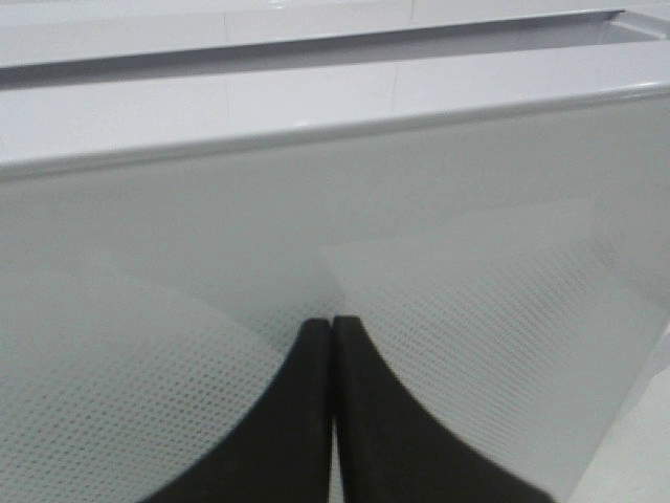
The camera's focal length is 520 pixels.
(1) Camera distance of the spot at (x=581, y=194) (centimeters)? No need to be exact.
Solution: Roughly 13 centimeters.
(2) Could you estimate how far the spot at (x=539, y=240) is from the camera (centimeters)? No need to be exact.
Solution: Roughly 13 centimeters.
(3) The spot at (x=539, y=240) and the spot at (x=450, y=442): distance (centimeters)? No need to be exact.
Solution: Roughly 8 centimeters.
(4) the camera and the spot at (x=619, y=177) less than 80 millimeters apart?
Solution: No.
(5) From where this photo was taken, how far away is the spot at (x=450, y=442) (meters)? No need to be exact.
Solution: Roughly 0.07 meters.
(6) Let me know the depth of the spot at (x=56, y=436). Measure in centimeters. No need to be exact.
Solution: Roughly 12 centimeters.
